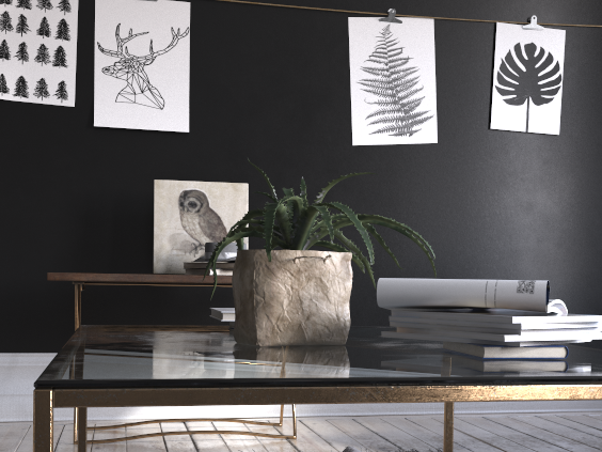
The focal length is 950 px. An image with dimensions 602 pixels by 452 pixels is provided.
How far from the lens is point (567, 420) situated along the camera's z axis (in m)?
4.76

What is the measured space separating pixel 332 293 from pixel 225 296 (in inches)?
115

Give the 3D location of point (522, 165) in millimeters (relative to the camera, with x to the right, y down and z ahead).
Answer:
(1204, -330, 5136)

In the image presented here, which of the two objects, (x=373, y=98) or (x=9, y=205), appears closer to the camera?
(x=9, y=205)

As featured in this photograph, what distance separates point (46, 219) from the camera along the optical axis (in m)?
4.65

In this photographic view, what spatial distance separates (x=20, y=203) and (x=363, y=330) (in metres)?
2.61

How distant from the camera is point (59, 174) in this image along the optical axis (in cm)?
468

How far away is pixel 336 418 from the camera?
15.6ft

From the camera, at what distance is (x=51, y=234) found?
15.3 ft

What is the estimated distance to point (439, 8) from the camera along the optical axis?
200 inches

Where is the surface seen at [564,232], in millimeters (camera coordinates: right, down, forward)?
(1448, 34, 5160)

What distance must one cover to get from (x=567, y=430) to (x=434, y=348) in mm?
2837

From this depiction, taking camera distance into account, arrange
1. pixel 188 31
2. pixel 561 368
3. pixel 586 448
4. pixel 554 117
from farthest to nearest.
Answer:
pixel 554 117
pixel 188 31
pixel 586 448
pixel 561 368

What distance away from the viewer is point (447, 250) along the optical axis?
503 cm

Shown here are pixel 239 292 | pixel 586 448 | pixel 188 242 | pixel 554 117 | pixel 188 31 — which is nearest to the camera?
pixel 239 292

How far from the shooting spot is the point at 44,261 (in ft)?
15.2

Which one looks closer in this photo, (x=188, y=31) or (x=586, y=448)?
(x=586, y=448)

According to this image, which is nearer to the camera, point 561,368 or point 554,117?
point 561,368

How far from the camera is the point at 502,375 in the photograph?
1.35m

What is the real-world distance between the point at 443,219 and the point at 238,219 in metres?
1.17

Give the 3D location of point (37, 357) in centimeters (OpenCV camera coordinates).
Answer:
(-127, 64, 461)

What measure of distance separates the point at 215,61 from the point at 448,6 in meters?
1.28

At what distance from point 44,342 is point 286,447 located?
1.42 m
